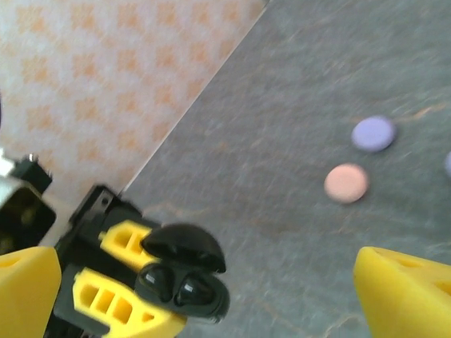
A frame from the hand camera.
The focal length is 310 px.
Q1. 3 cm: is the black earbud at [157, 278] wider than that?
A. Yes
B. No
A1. B

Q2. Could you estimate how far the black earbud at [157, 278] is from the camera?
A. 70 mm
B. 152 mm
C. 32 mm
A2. B

